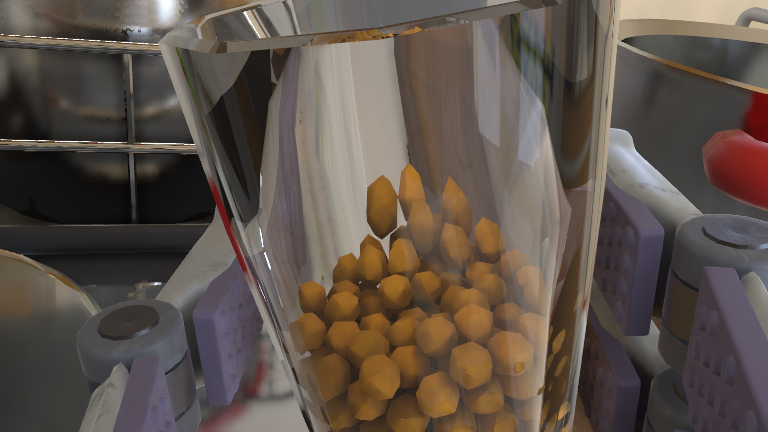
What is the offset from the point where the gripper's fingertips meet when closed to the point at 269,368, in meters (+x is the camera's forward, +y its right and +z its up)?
(0.155, -0.056, -0.056)

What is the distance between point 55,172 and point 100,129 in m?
0.04

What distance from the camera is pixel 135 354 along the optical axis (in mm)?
91

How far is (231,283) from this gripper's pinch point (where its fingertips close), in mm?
38

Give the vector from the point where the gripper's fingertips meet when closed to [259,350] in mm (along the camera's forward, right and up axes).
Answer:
(166, -62, -50)

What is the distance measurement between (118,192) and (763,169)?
0.31 meters

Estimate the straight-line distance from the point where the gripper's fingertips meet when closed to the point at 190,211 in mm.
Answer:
279

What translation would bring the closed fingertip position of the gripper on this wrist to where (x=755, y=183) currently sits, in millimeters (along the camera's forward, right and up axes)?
(31, 84, 17)

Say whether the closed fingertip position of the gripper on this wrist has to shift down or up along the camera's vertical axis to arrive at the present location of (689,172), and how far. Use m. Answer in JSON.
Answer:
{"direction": "up", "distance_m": 0.023}

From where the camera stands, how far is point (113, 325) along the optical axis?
0.10m

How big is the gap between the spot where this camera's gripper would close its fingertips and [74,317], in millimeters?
100

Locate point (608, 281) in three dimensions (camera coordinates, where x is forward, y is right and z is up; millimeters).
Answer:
(103, 35, -10)

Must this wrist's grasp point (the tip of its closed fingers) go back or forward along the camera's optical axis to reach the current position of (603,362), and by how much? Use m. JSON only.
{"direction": "back", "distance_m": 0.020}

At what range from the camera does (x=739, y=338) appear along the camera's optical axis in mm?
68

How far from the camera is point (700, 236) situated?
0.09 meters

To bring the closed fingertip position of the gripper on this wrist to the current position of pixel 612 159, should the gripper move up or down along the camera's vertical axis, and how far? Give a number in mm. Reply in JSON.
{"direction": "up", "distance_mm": 19}

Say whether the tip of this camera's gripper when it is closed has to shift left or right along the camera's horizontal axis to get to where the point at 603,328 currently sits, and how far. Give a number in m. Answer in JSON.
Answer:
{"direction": "right", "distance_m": 0.031}

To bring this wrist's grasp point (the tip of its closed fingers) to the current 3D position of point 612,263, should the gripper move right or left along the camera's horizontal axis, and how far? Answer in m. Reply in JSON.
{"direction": "right", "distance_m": 0.028}

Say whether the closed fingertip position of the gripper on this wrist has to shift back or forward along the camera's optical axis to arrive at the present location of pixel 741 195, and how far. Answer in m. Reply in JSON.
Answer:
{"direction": "forward", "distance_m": 0.035}

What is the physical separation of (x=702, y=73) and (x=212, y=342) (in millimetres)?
169
